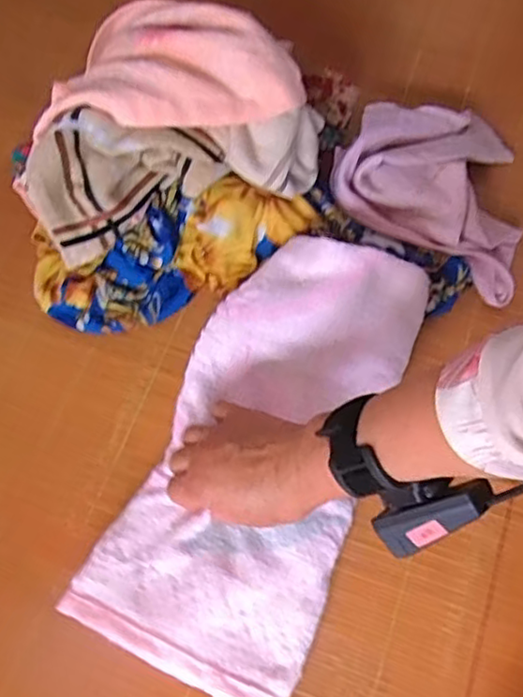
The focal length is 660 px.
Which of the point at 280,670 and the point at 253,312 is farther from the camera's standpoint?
the point at 253,312

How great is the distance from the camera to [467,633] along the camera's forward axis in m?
0.49

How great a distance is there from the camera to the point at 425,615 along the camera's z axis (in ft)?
1.63

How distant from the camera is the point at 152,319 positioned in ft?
1.95

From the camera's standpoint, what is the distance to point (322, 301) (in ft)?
1.74

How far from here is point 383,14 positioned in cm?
75.7

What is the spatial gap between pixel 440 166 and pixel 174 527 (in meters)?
0.40

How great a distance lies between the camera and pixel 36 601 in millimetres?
510

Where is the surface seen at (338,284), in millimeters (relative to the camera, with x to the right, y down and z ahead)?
(62, -51, 525)

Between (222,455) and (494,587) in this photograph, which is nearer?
(222,455)

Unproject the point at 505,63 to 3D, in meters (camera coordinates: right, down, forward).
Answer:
(0.266, -0.311, 0.709)

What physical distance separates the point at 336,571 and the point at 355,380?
0.15 meters

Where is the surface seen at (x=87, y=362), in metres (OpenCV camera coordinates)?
(-0.155, 0.012, 0.585)

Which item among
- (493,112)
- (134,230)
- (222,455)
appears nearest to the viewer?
(222,455)

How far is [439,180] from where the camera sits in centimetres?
60.9

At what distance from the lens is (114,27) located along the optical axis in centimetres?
59.5

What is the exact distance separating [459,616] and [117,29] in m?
0.57

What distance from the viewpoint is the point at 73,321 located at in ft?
1.95

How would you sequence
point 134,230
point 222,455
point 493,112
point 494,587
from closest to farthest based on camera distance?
point 222,455 → point 494,587 → point 134,230 → point 493,112

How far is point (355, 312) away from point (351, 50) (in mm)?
369

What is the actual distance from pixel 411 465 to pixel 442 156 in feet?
1.16

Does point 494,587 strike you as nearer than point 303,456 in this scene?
No

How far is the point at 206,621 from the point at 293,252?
29.3 centimetres
